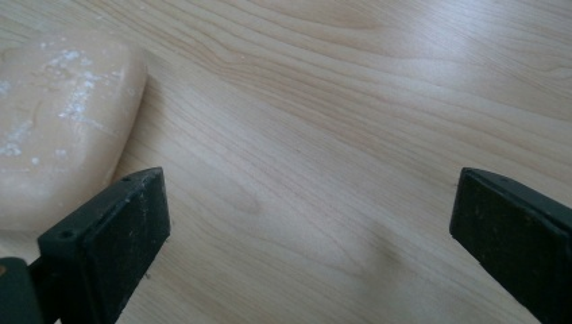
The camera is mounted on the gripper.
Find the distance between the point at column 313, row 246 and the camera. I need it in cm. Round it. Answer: 12 centimeters.
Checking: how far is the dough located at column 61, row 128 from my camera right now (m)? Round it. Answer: 0.10 meters.
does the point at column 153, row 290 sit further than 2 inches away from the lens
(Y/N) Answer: Y.
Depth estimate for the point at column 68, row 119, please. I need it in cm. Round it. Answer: 11 centimeters.
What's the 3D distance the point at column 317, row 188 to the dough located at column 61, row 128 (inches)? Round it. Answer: 4 inches.
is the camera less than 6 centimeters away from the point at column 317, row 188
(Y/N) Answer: N.
